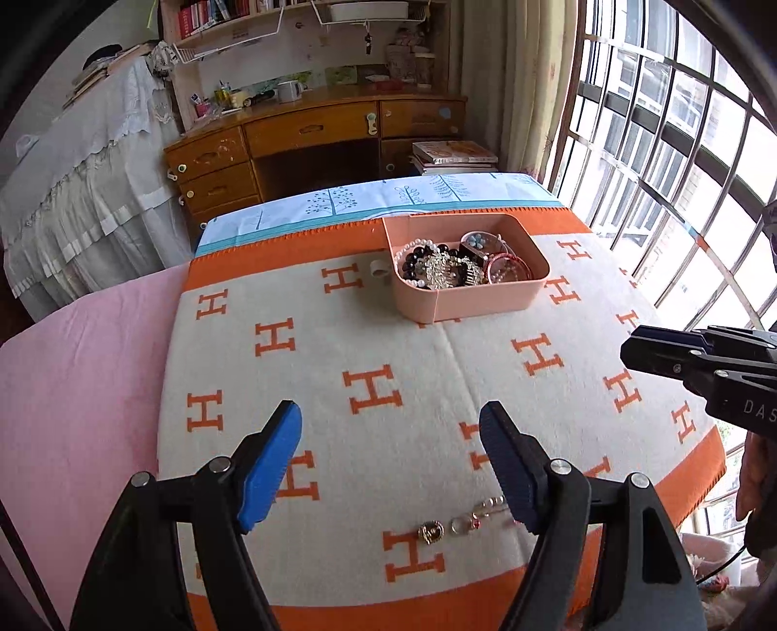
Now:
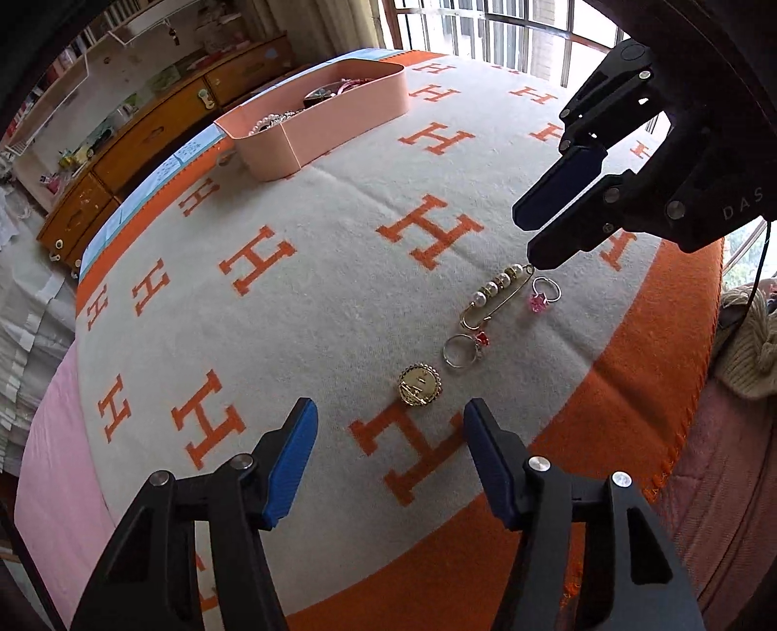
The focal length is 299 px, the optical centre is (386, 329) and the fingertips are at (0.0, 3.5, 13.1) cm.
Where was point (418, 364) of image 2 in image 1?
[436, 521]
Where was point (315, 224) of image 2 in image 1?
[424, 393]
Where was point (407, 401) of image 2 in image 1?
[420, 535]
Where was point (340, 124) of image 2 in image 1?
[478, 302]
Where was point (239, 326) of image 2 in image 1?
[342, 436]
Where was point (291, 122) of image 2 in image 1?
[445, 293]
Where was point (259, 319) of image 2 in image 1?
[358, 440]
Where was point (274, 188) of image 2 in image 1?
[407, 328]
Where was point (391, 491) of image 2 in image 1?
[385, 572]
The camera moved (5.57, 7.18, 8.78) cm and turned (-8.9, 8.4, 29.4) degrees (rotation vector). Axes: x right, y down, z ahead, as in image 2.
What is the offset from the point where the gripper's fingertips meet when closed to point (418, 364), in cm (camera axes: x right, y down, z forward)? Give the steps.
In image 1: (436, 521)
Lens distortion: too large to triangulate
Depth by eye ≈ 13.7 cm
Right of the camera = (x - centre x) × depth / focal length = (418 - 386) × 13.7 / 299 = 1.5 cm
Down from the camera = (y - centre y) × depth / focal length = (364 - 329) × 13.7 / 299 = 1.6 cm
From the fingertips = (right, down, depth) - fingertips = (1.5, 1.6, 13.7) - (0.0, 3.5, 13.1) = (1.5, -1.9, 0.6) cm
Would the fingertips close on that exact spot? maybe
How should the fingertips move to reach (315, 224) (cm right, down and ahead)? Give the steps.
In image 1: (424, 393)
Lens distortion: small
Without the rotation = (424, 393) rotated by (8.9, -8.4, -29.4) degrees = (396, 332)
Shift in y = 332 - 224 = 108 px
Pixels from centre = 332 - 329 = 3 px
Depth = (focal length × move down - pixels from centre × move ahead) / shift = (299 × 7.18 - 3 × 8.78) / 108 = (2146.82 - 26.34) / 108 = 2120.48 / 108 = 19.6 cm
Right of the camera ≈ -4.9 cm
Down from the camera ≈ -7.3 cm
From the fingertips = (right, down, depth) - fingertips = (-4.9, -7.3, 19.6) - (0.0, 3.5, 13.1) = (-4.9, -10.8, 6.5) cm
Would the fingertips close on that exact spot? no
